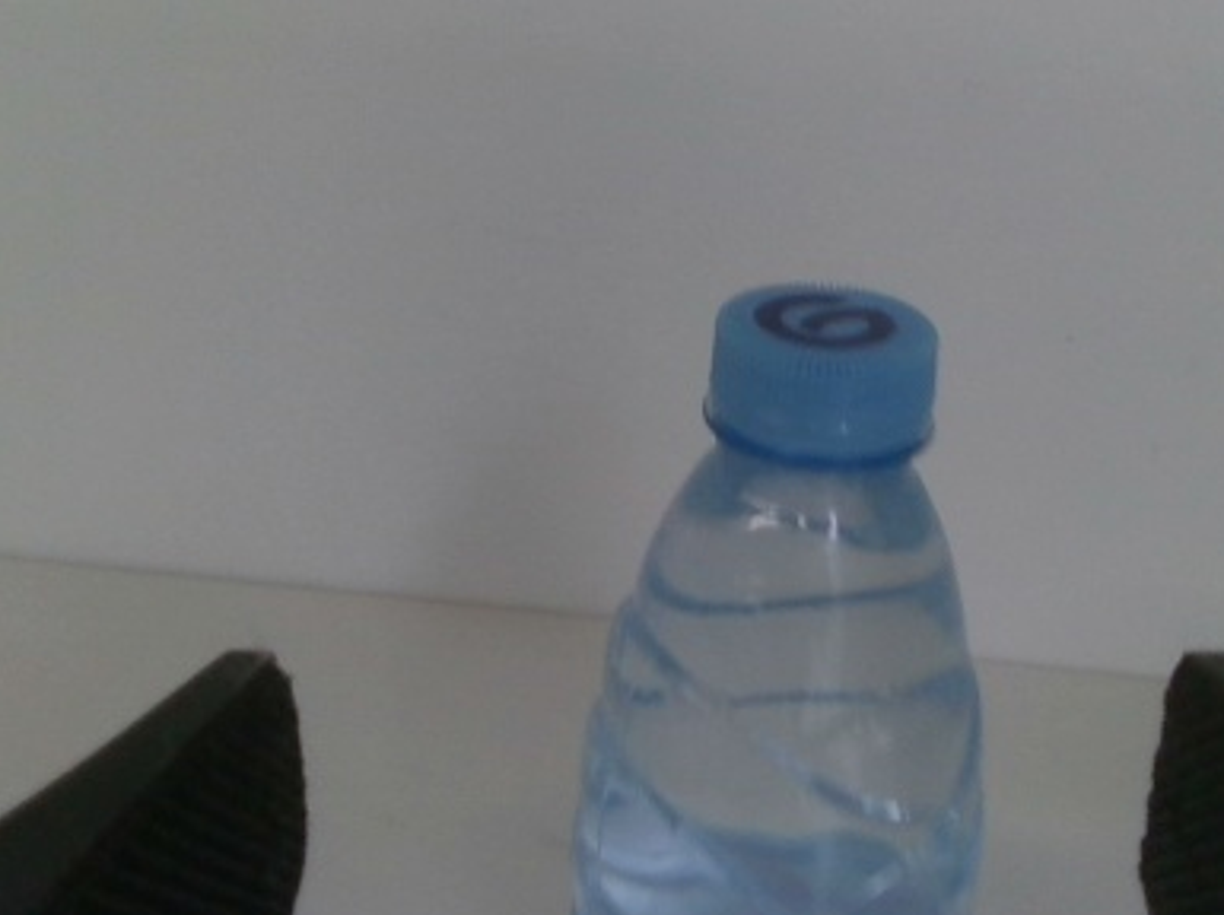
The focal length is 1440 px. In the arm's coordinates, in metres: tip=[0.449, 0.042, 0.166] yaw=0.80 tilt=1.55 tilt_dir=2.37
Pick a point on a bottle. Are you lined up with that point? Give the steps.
Bottle: pixel (780, 773)
Spot straight below the gripper: below the image
Error right in the image ~ 0.015 m
Error up in the image ~ 0.076 m
Image right, in the arm's axes = (cos(yaw), sin(yaw)) = (cos(0.80), sin(0.80)) = (0.697, 0.717)
Image up, in the arm's axes = (-sin(yaw), cos(yaw)) = (-0.717, 0.697)
Move = error right * image right + error up * image up = 0.015 * (0.697, 0.717) + 0.076 * (-0.717, 0.697) = (-0.044, 0.064) m
Target = tip + move = (0.449, 0.042) + (-0.044, 0.064) = (0.405, 0.106) m
Distance to move = sqrt((-0.044)**2 + 0.064**2) = 0.078 m
Lined up (within 0.02 m)? 0.078 >= 0.02, so no
